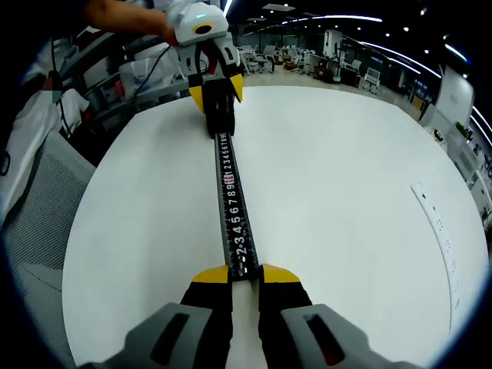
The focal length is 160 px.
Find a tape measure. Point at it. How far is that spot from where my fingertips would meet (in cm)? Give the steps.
Where the fingertips would meet: at (253, 263), depth: about 12.5 cm
Tape measure: at (240, 251), depth: about 12.3 cm
Forward = object depth - fingertip depth = 12.3 - 12.5 = -0.2 cm
Right of the fingertips: about -1.1 cm
Down from the fingertips: about -1.2 cm
Total distance = sqrt(forward^2 + right^2 + down^2) = sqrt((-0.2)^2 + (-1.1)^2 + (-1.2)^2) = 1.6 cm
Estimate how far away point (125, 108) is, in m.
0.722
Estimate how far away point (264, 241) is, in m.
0.143
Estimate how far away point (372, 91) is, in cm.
325.4
